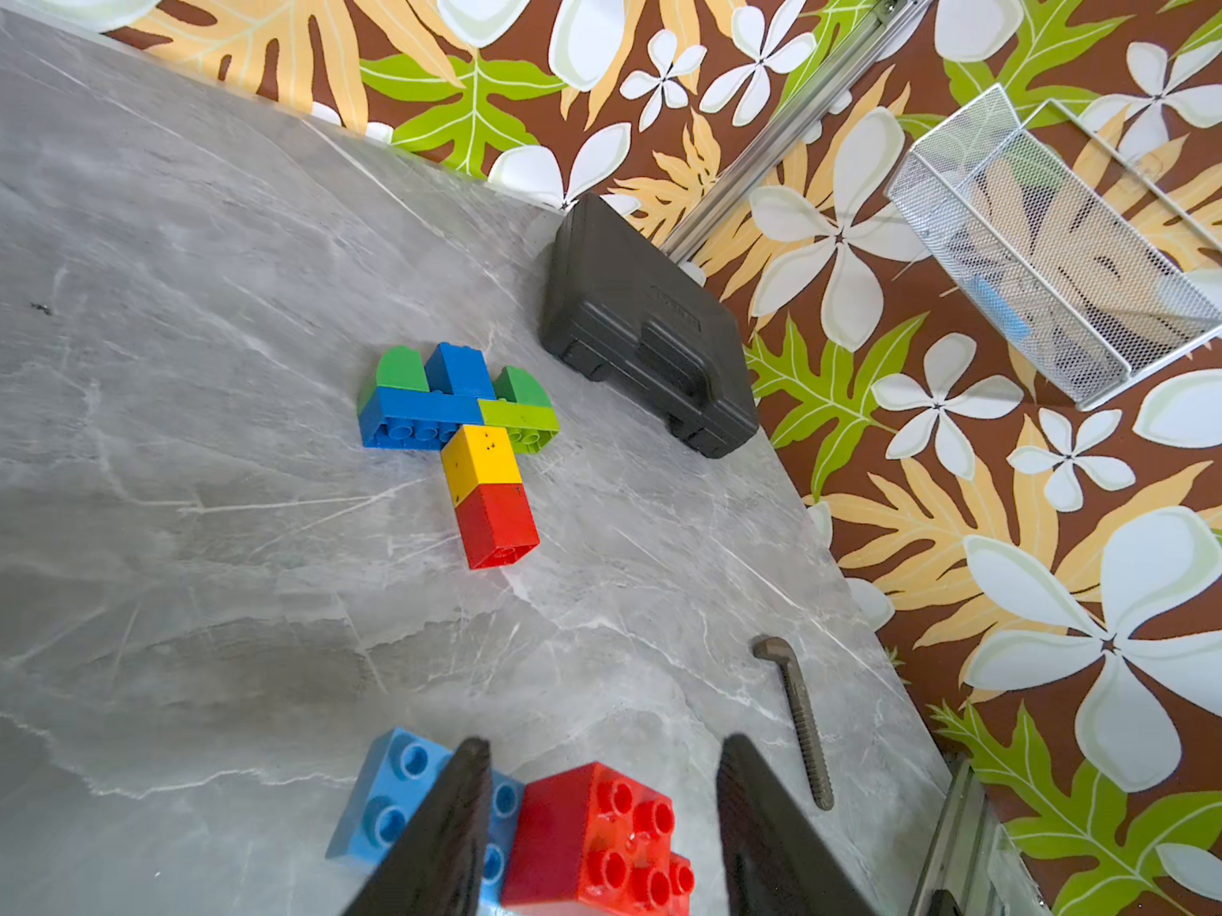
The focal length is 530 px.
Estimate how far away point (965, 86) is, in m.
0.579
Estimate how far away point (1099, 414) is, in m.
0.522
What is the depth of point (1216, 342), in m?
0.467
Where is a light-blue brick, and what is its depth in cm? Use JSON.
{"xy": [391, 788], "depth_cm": 15.2}
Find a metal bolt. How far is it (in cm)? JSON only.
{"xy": [801, 713], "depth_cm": 44.4}
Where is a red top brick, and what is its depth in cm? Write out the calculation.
Location: (599, 837)
Endpoints: (517, 834), (675, 870)
Apparent span = √((675 - 517)² + (870 - 834)²) = 162 px
Actual span ≈ 4.8 cm
Depth = focal length · actual span / apparent span = 530 · 4.8 / 162 = 15.7 cm
